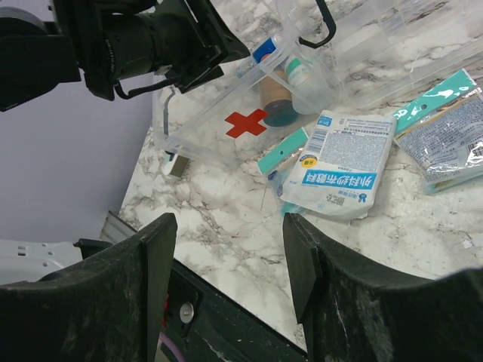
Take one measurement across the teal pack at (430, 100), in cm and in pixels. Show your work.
Actual size ≈ 1.8 cm
Edges: (425, 92), (435, 108)
Size in pixels = √((435 − 425)² + (108 − 92)²) = 19 px
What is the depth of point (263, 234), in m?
0.378
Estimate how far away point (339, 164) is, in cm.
30.4
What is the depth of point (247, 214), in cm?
40.5
